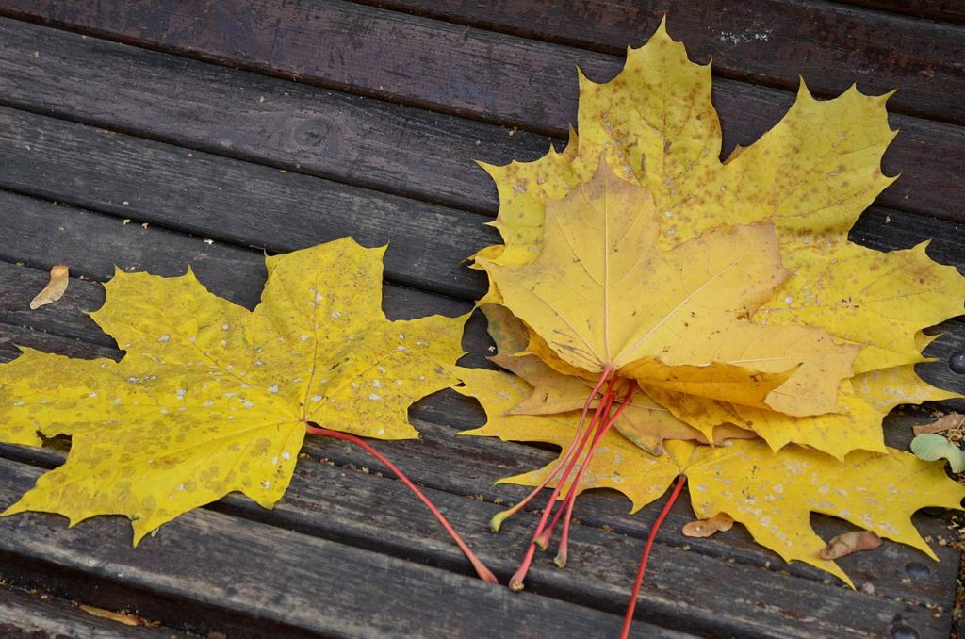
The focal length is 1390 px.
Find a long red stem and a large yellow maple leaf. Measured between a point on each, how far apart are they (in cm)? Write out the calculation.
Long red stem: at (564, 477), depth ~ 52.3 cm
Large yellow maple leaf: at (668, 303), depth ~ 53.0 cm
Difference in the image plane ~ 7.7 cm
Depth difference = 53.0 - 52.3 = 0.7 cm
Straight-line distance = sqrt(difference in the image plane**2 + depth difference**2) = sqrt(7.7**2 + 0.7**2) = 7.7 cm
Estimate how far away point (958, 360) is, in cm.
58.8
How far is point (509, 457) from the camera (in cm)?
55.4
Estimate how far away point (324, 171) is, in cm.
65.9
